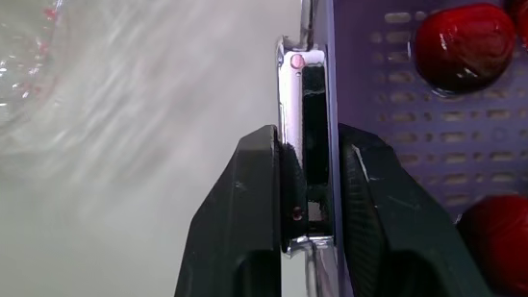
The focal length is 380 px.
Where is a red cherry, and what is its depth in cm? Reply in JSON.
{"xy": [464, 48], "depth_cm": 12.3}
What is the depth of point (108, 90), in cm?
16.3
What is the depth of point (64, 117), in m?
0.16
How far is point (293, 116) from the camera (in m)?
0.08
